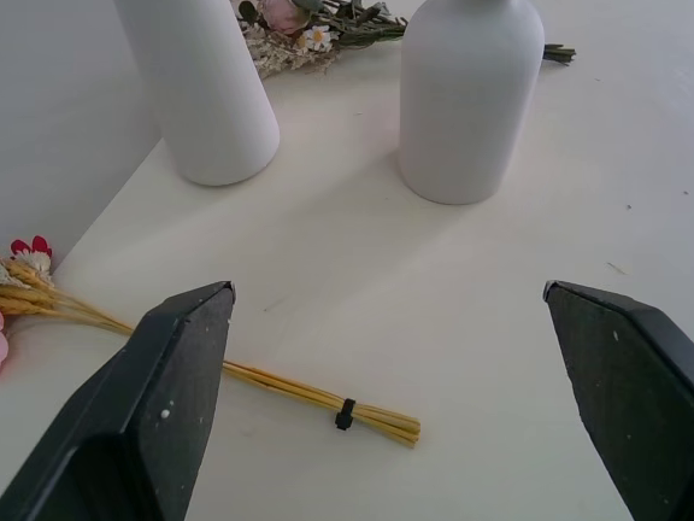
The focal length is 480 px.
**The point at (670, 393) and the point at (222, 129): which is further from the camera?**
The point at (222, 129)

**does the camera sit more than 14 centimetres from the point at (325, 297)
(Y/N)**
Y

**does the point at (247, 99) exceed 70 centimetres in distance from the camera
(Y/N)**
N

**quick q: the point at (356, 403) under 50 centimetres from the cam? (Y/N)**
Y

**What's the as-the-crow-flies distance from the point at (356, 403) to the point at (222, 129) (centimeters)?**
18.5 centimetres

